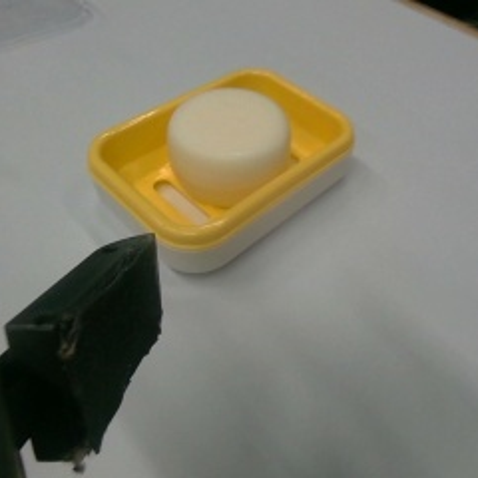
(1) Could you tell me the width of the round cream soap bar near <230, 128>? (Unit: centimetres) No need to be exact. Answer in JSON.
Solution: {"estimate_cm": 6}
